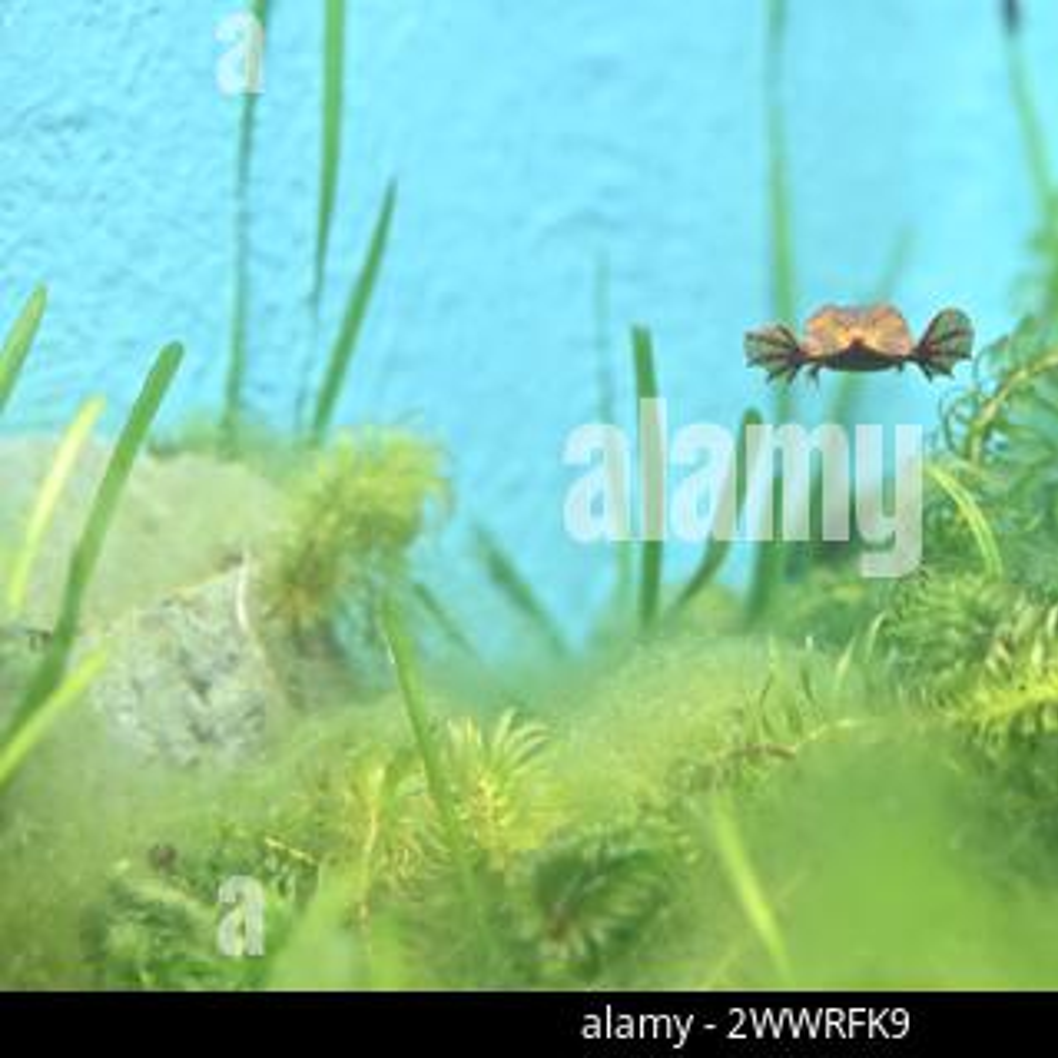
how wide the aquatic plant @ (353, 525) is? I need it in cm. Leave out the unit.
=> 3.9
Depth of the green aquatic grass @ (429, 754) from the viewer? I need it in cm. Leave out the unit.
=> 67.2
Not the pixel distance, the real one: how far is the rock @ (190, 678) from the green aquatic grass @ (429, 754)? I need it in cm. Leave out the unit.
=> 13.4
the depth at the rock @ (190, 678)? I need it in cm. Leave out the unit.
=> 78.1
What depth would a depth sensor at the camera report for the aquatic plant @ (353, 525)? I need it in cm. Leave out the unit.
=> 83.1
